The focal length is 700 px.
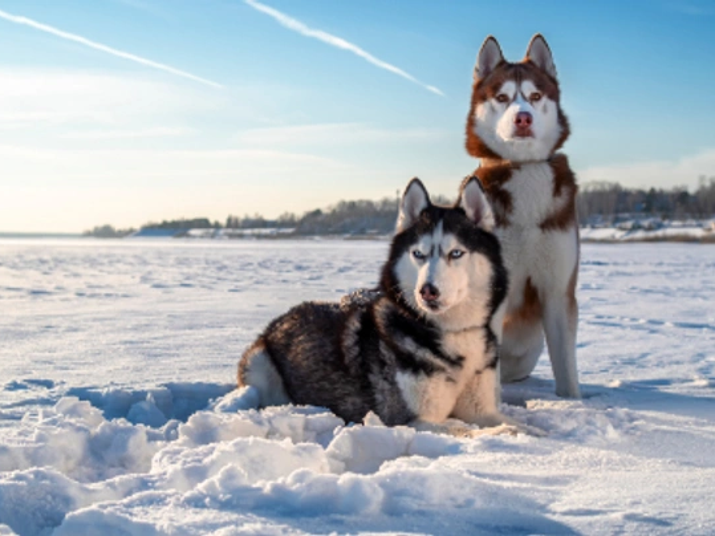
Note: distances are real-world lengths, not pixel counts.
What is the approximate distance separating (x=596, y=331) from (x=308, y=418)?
5608mm

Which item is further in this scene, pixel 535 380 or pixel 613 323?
pixel 613 323

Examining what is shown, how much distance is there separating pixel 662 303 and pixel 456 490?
9844 millimetres

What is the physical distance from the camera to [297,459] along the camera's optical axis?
2.85 meters

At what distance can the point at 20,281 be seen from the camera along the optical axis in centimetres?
1524

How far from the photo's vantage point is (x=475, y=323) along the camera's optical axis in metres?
3.75

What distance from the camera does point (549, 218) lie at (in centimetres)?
446

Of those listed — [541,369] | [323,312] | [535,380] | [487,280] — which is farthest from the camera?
[541,369]

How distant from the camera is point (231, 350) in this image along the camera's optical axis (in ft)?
21.7

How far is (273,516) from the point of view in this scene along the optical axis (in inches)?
89.1

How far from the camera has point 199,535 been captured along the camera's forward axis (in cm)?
210

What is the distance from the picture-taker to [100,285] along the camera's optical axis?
14.5 meters

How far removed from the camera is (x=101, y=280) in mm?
16044

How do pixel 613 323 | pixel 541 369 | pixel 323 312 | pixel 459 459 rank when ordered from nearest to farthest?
1. pixel 459 459
2. pixel 323 312
3. pixel 541 369
4. pixel 613 323

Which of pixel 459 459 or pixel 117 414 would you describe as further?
pixel 117 414

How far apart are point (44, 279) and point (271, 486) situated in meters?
15.5

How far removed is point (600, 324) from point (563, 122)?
488 cm

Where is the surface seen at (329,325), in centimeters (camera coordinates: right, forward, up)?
(-17, 431, -35)

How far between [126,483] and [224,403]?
159 cm

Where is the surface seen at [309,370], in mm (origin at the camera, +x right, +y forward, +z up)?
(-284, 4191, -612)

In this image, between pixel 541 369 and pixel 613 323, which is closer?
pixel 541 369

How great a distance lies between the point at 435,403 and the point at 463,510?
129 cm

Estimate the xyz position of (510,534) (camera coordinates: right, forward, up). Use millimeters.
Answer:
(486, 2235, -848)
